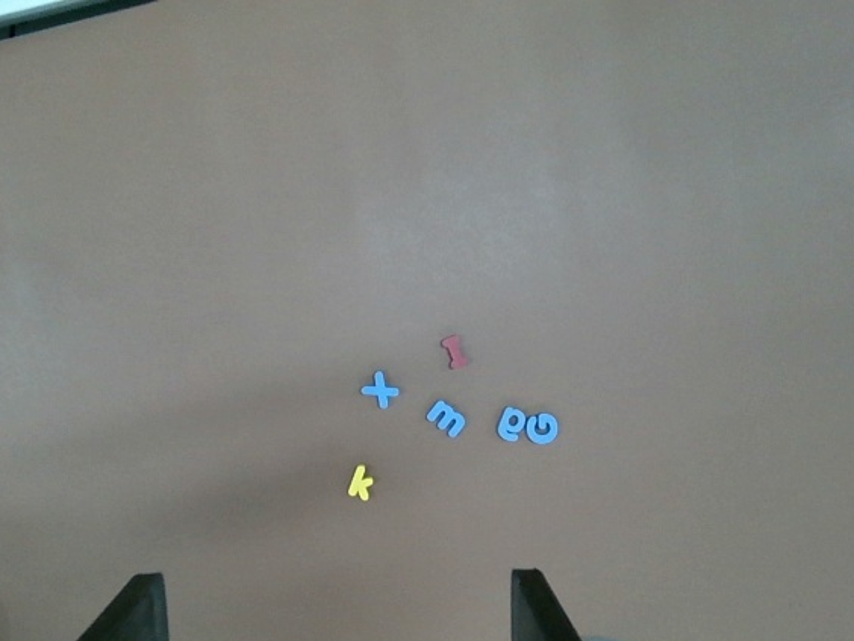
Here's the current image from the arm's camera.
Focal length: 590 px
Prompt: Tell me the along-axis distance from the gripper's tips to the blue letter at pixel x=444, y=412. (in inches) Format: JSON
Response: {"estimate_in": 16.8}

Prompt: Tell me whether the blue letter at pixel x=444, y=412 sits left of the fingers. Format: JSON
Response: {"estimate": false}

